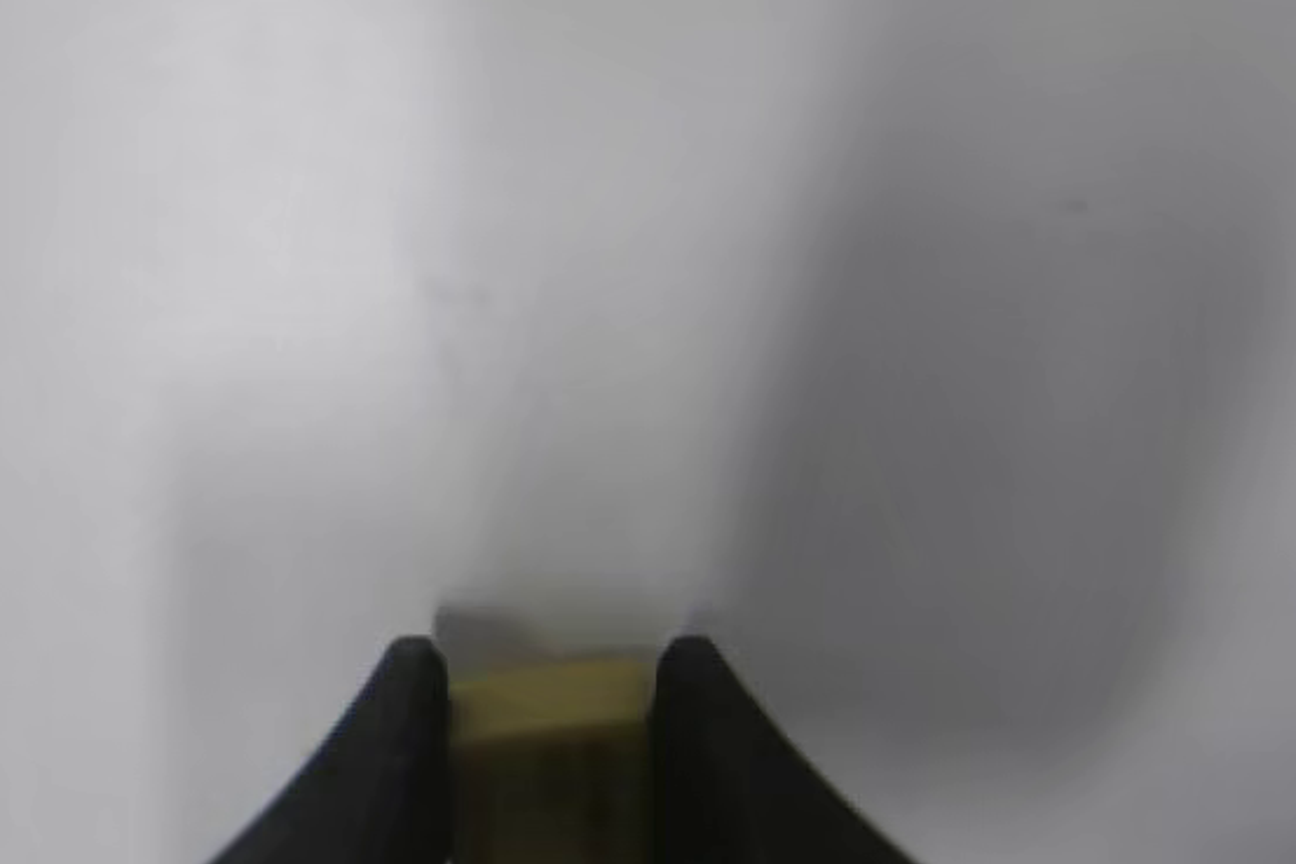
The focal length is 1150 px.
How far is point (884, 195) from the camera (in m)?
0.104
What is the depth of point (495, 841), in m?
0.107
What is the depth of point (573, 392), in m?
0.113
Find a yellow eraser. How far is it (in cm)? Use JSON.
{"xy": [549, 736], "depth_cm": 10.5}
